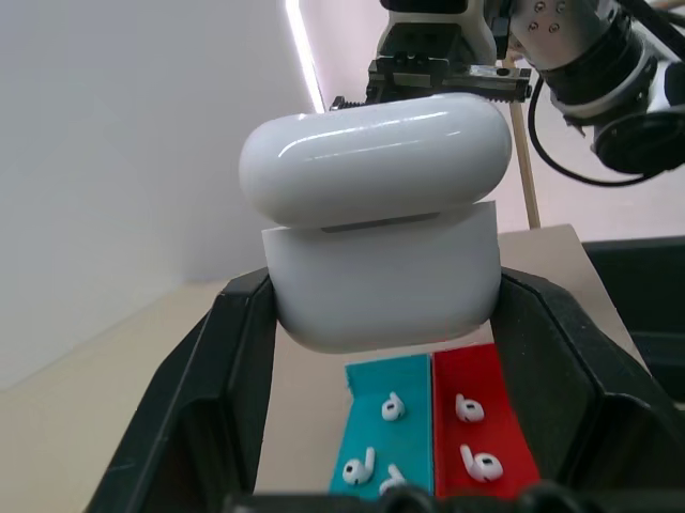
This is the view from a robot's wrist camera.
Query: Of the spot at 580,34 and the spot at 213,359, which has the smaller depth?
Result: the spot at 213,359
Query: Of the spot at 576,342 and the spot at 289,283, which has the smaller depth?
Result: the spot at 576,342
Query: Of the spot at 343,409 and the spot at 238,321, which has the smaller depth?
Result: the spot at 238,321
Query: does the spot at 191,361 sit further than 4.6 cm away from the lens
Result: yep
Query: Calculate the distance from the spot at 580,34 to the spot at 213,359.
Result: 30.6 cm
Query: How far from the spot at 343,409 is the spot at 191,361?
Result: 29.7 cm
